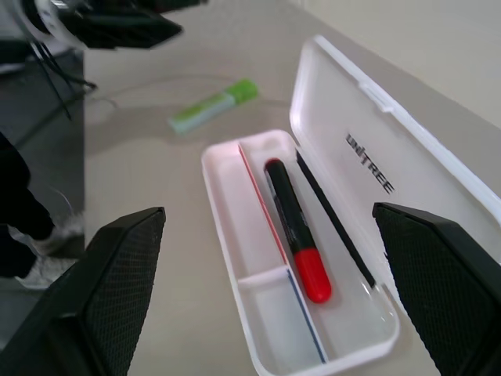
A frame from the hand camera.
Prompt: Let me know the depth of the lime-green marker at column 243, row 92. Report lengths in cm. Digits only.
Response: 36

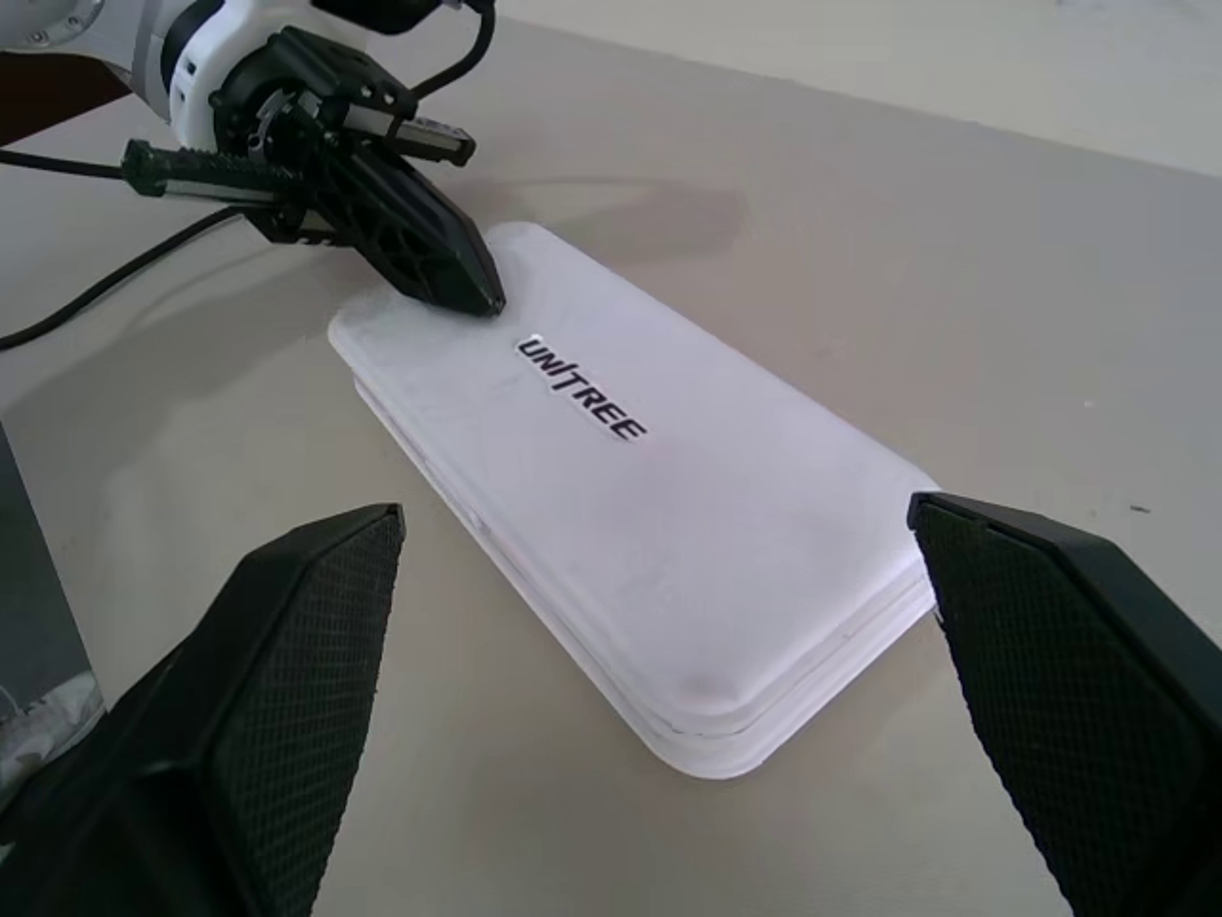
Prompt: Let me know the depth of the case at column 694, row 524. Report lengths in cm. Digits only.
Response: 18

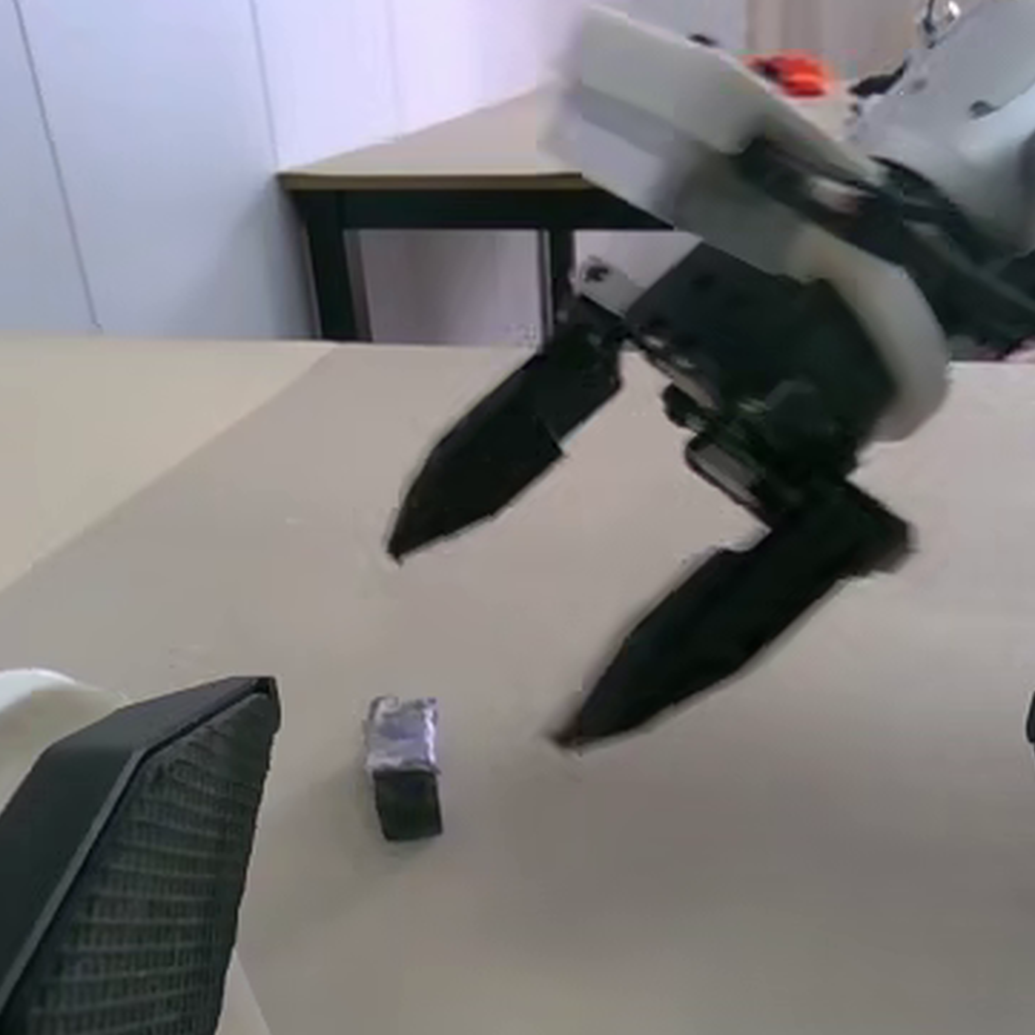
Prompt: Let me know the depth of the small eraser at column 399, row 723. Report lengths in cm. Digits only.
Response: 28

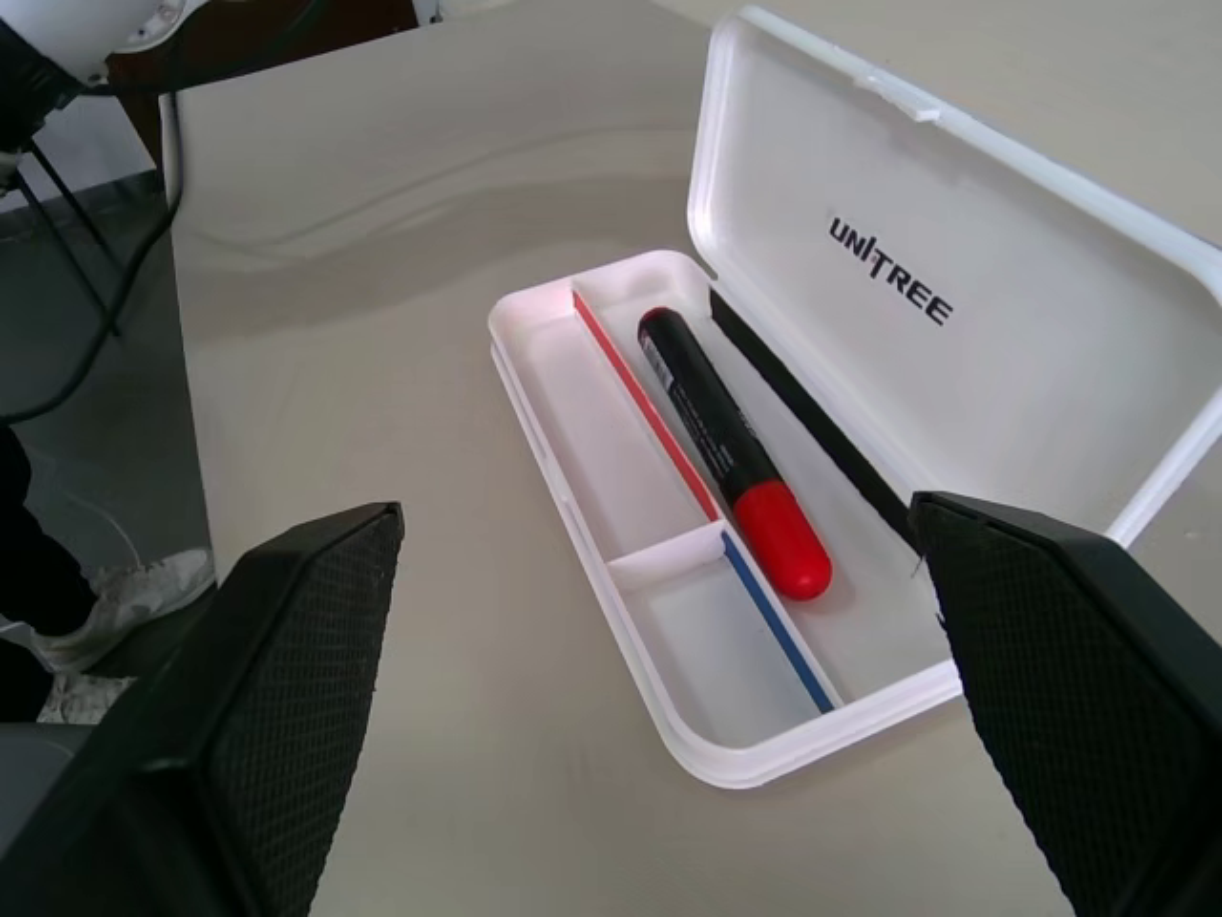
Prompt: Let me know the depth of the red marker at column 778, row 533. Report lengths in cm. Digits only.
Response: 21

